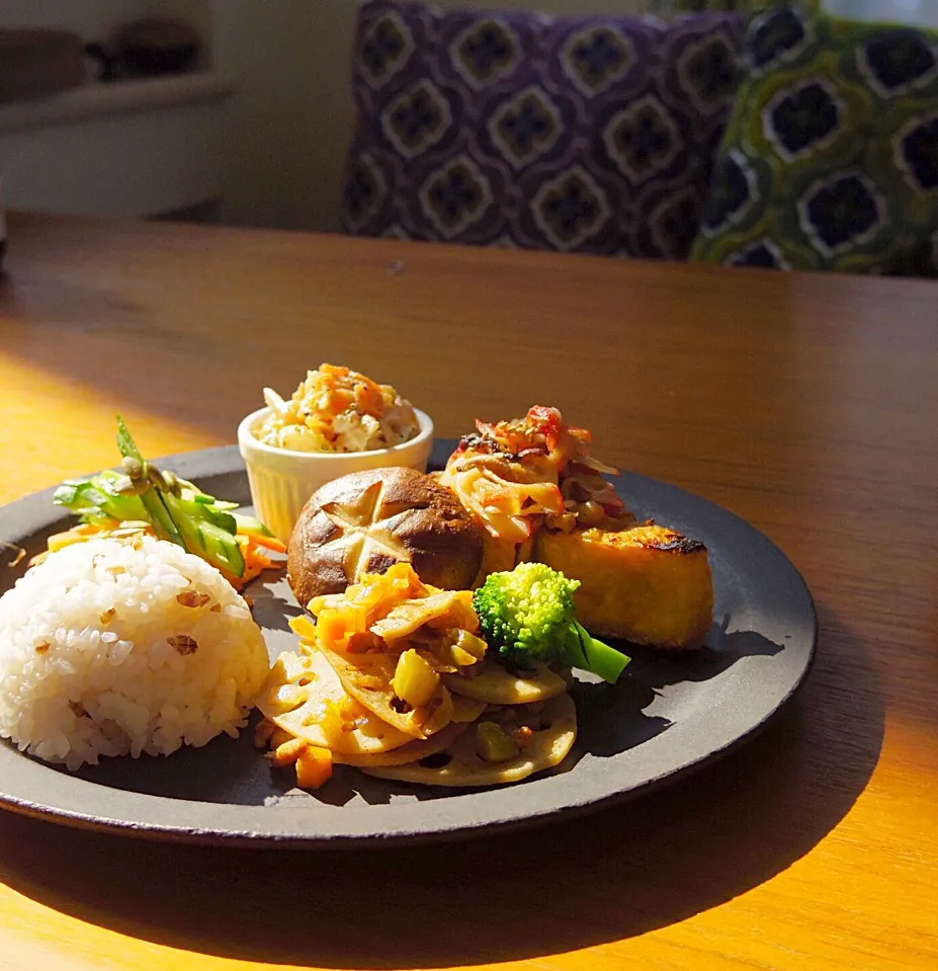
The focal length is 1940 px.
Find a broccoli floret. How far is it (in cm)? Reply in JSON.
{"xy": [541, 622], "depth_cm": 52.3}
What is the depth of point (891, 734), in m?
0.526
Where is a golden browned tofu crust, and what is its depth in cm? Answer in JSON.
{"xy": [635, 583], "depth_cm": 56.7}
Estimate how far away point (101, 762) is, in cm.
50.7
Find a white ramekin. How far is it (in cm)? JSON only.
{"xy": [313, 469], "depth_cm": 64.0}
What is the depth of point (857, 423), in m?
0.787
